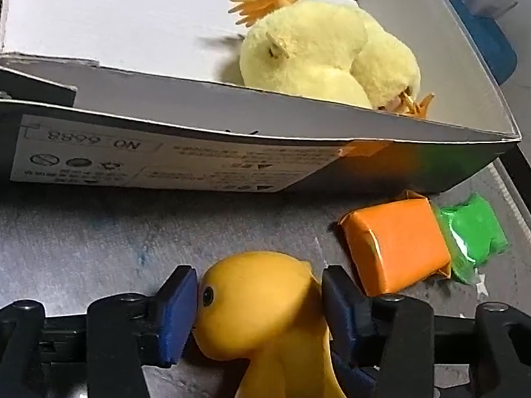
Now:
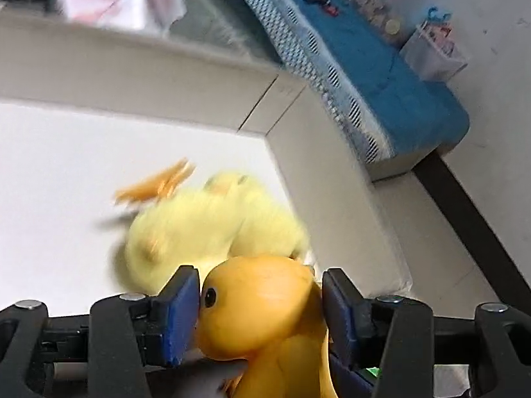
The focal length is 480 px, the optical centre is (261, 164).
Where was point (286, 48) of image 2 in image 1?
out of view
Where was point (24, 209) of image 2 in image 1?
[122, 18]
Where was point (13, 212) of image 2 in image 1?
[110, 20]
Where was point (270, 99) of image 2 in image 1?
out of view
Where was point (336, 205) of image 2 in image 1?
[437, 61]
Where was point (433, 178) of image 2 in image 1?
hidden
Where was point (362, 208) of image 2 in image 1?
[467, 61]
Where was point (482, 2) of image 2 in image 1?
out of view
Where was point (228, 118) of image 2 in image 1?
out of view
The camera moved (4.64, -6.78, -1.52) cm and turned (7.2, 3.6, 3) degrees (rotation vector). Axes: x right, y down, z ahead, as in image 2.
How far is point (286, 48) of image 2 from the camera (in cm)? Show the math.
In image 1: out of view, so can't triangulate
Depth ≈ 134.7 cm
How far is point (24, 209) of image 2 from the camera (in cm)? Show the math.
In image 1: (122, 18)
Lens distortion: too large to triangulate
Depth ≈ 25.2 cm
